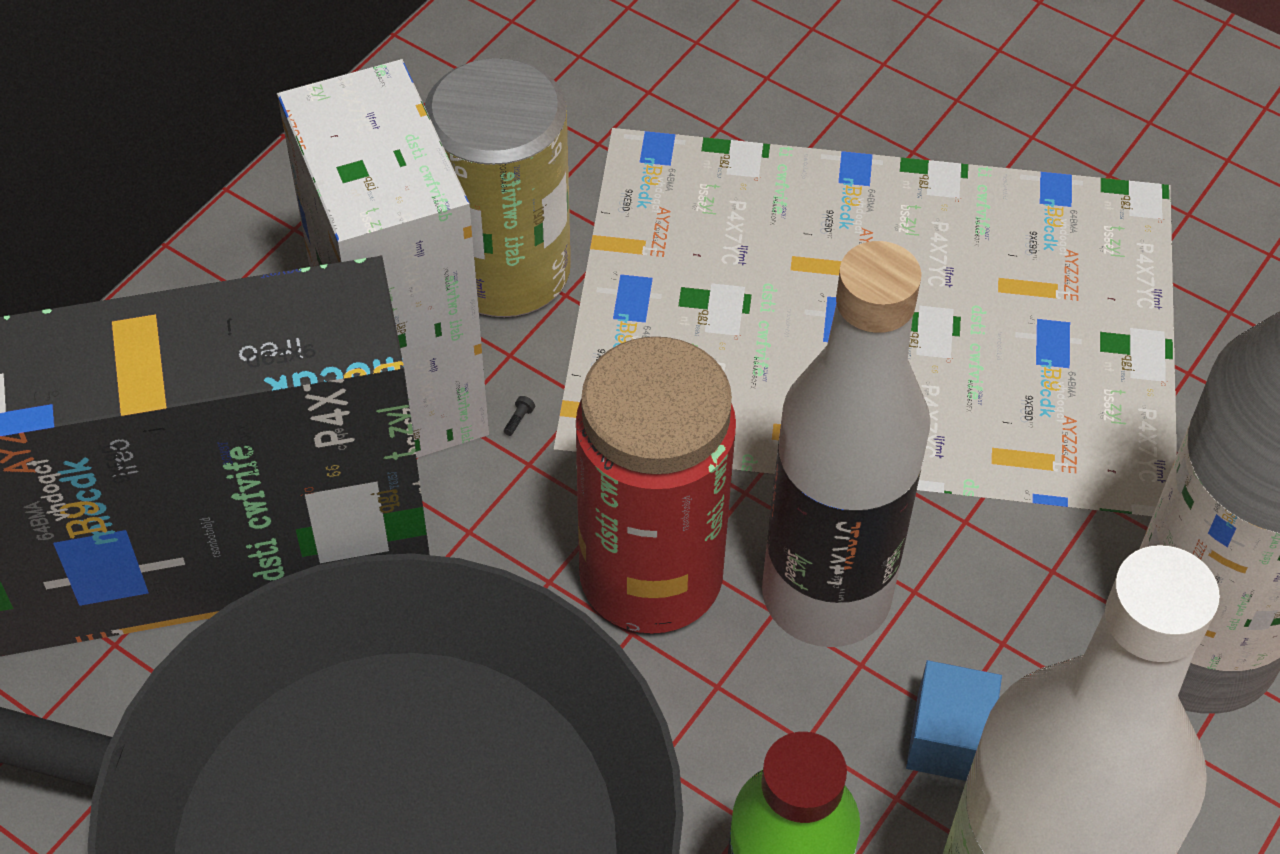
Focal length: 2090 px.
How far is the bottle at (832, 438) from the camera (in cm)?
83.0
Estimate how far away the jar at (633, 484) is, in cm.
87.4
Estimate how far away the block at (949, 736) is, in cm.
89.3
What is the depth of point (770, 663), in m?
0.937
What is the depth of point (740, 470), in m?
0.996
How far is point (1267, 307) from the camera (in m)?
1.056
